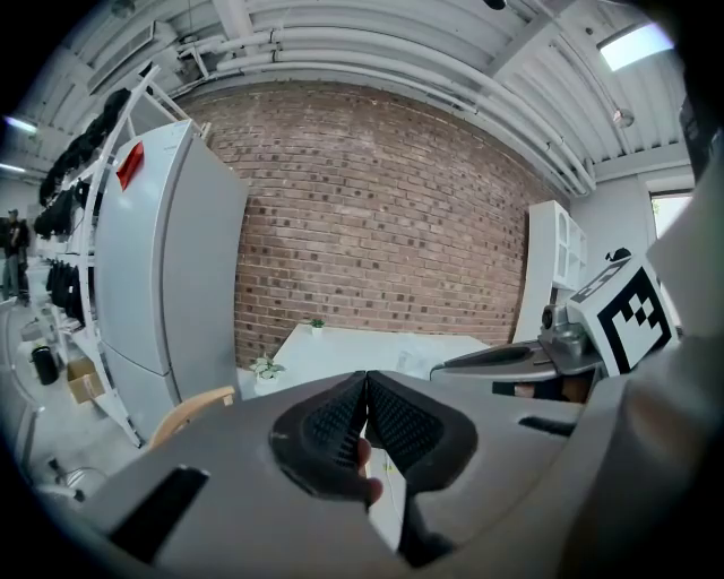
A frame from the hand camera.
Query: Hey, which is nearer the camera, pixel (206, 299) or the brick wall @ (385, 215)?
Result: pixel (206, 299)
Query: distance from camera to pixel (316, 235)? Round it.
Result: 96 cm
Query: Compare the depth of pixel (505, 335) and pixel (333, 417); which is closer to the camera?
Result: pixel (333, 417)
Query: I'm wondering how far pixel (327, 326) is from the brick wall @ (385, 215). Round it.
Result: 77 cm
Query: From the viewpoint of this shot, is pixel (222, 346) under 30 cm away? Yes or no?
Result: no
